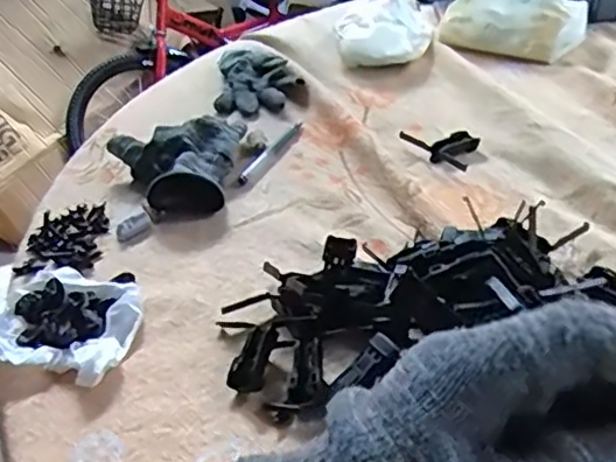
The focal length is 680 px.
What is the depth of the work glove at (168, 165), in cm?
60.3
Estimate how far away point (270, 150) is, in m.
0.65
